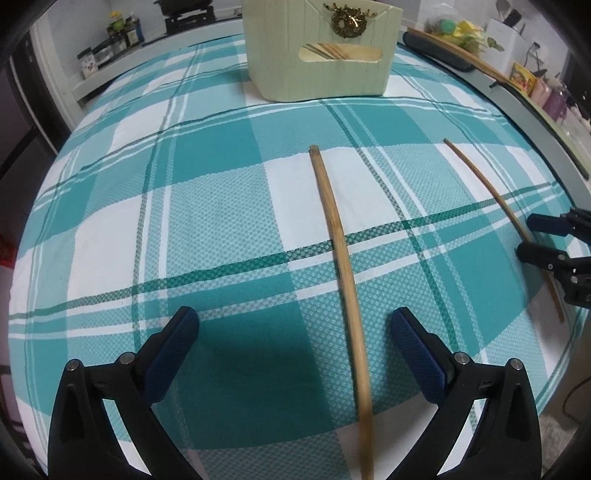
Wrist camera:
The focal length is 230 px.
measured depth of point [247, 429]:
8 cm
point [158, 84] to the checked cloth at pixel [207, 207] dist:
34 cm
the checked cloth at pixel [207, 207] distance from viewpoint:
14 cm
